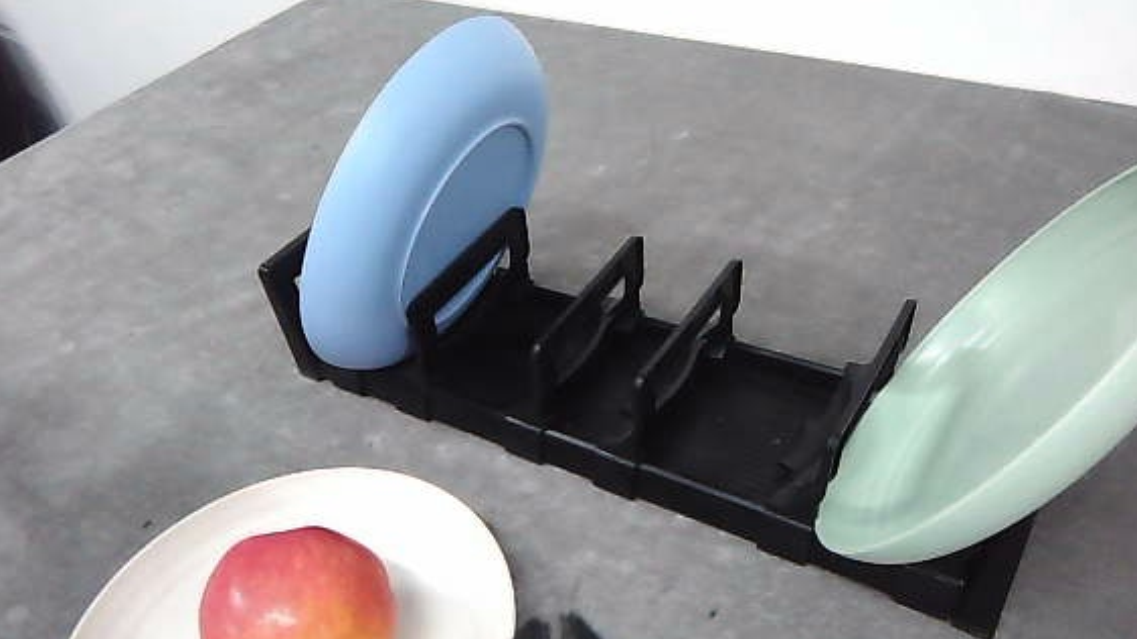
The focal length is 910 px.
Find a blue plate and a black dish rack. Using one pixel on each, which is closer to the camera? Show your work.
Blue plate: pixel (442, 156), depth ≈ 41.9 cm
Black dish rack: pixel (698, 421), depth ≈ 48.4 cm
Comparison: 41.9 < 48.4
Answer: blue plate
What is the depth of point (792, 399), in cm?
48.8
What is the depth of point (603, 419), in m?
0.493
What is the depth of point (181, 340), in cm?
59.7
